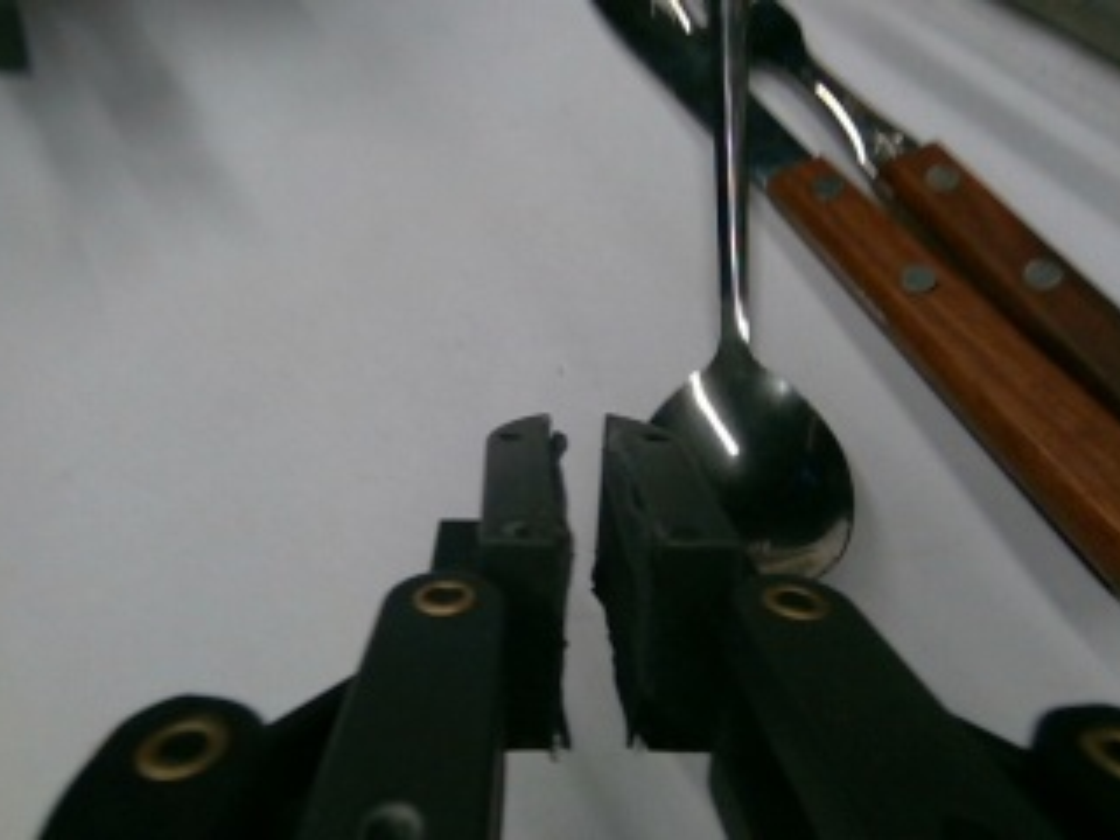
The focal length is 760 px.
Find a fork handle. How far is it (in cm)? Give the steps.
Location: (1100, 344)
Edges: (1050, 356), (1104, 296)
Apparent size = sqrt((1104 - 1050)^2 + (356 - 296)^2) = 81 px
Actual size: about 1.4 cm
Depth = focal length * actual size / apparent size = 760 * 1.4 / 81 = 13.1 cm
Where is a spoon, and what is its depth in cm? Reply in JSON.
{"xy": [750, 428], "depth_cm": 11.4}
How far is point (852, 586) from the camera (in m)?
0.119
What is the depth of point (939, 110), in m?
0.164
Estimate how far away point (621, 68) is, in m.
0.188
